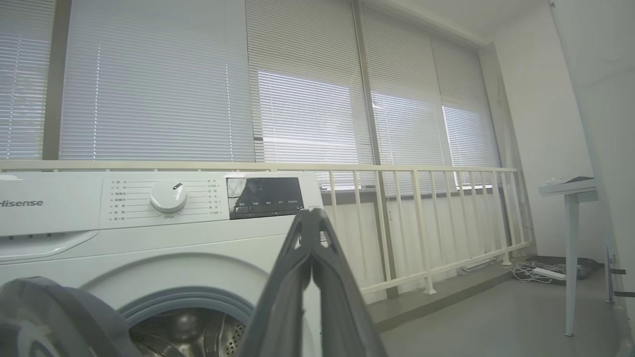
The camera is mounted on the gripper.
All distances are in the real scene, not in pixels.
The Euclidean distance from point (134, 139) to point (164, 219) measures 0.84 m.
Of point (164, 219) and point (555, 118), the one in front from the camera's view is point (164, 219).
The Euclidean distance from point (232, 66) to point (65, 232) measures 1.10 m.
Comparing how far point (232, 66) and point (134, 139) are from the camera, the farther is point (232, 66).
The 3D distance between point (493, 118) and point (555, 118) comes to 0.44 m.
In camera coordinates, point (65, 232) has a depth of 0.32 m.
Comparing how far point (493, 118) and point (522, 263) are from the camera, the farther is point (493, 118).
